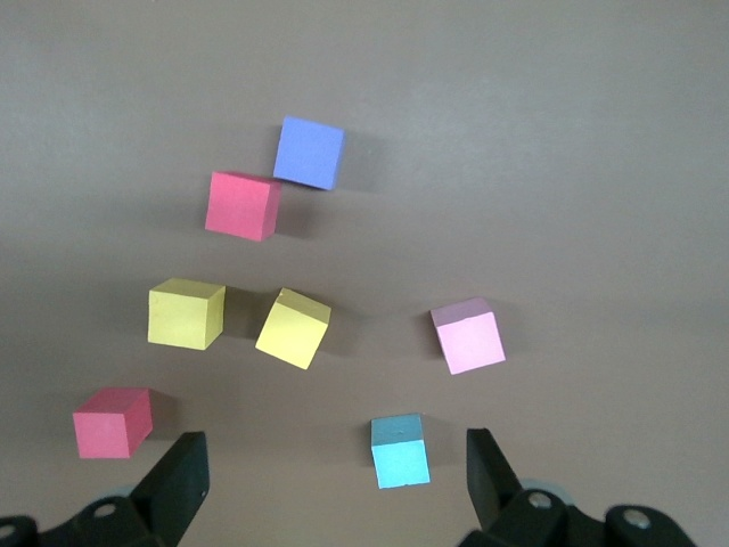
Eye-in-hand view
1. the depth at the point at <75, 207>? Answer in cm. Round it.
The depth is 51 centimetres.
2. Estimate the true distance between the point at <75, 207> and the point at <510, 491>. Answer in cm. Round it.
About 56 centimetres, straight-line.
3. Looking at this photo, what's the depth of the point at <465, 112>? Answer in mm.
I'd estimate 480 millimetres.
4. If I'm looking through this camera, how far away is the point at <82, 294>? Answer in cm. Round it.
The point at <82, 294> sits about 53 centimetres away.
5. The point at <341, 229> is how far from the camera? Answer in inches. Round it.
It's about 20 inches away.
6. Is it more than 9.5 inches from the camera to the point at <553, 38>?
yes
